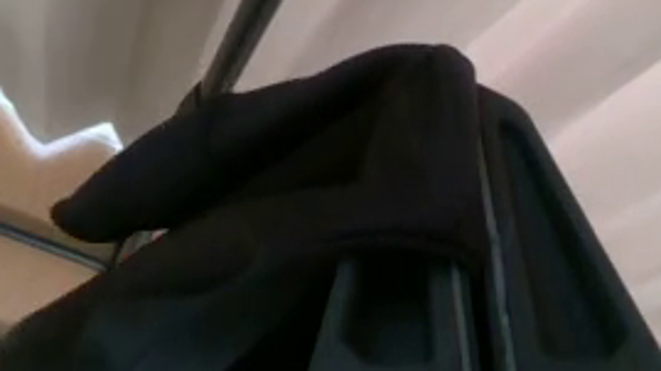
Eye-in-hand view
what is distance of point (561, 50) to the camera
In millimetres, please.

768

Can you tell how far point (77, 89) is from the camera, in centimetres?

117.6

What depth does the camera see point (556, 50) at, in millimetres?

769

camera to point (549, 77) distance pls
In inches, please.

32.0

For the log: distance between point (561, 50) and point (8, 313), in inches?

33.3

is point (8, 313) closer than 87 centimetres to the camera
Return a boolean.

false

